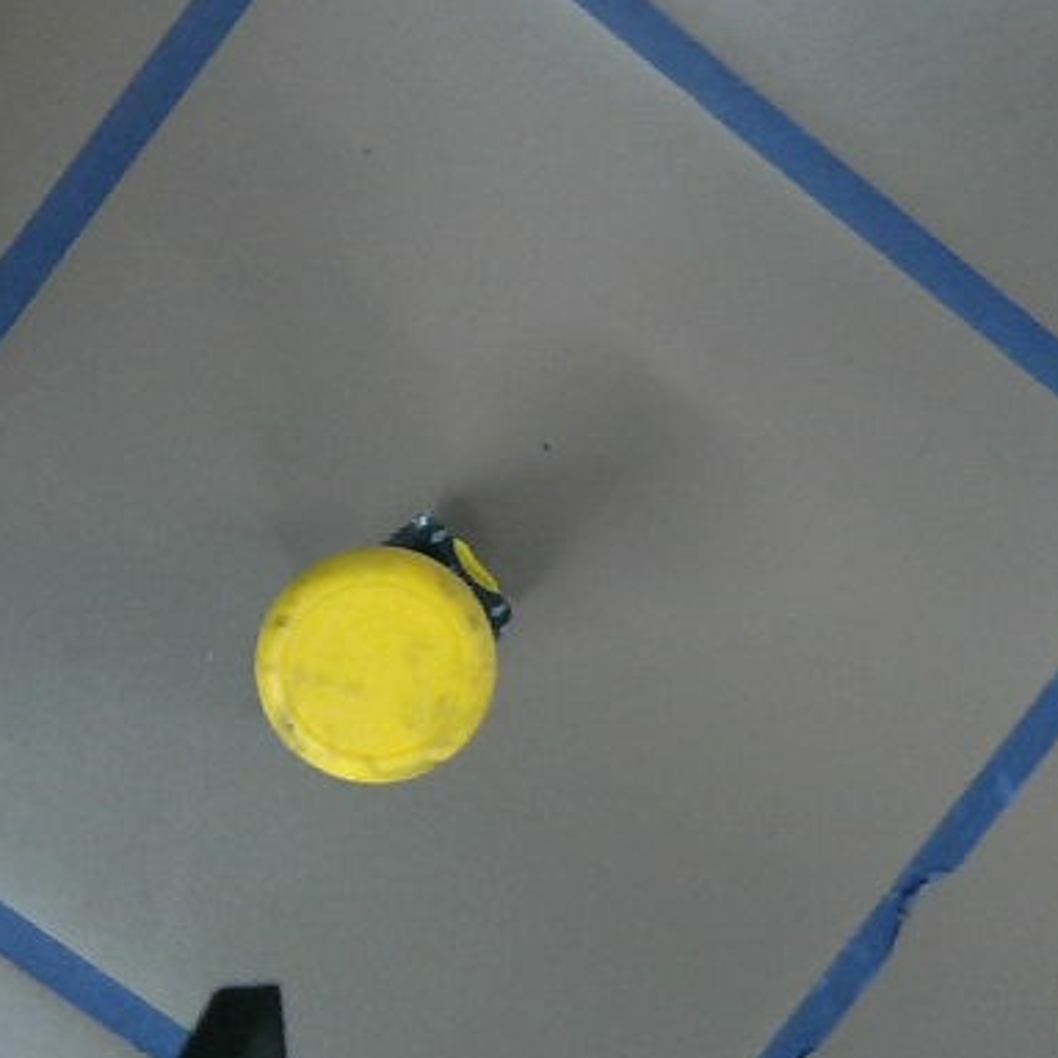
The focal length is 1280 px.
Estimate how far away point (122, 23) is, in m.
0.271
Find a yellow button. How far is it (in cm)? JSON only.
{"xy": [379, 658], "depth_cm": 20.7}
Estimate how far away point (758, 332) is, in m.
0.282
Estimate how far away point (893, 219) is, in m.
0.282
